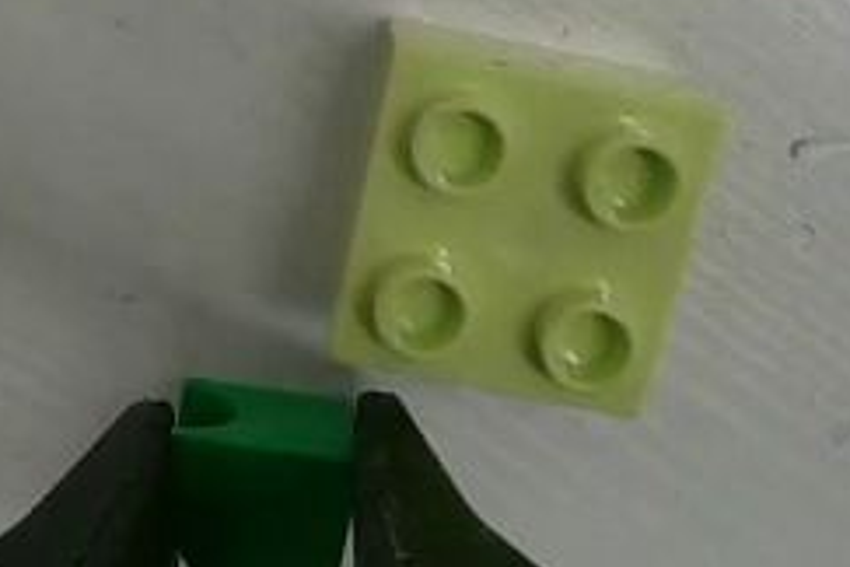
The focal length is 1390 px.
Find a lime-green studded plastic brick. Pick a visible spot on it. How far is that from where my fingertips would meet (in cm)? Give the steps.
Where the fingertips would meet: pixel (269, 427), depth: about 14.9 cm
Lime-green studded plastic brick: pixel (533, 176), depth: about 13.0 cm
Forward = object depth - fingertip depth = 13.0 - 14.9 = -1.9 cm
Right of the fingertips: about 2.5 cm
Down from the fingertips: about -2.6 cm
Total distance = sqrt(forward^2 + right^2 + down^2) = sqrt((-1.9)^2 + 2.5^2 + (-2.6)^2) = 4.1 cm
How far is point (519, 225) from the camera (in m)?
0.131
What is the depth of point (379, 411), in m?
0.137
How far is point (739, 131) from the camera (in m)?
0.146
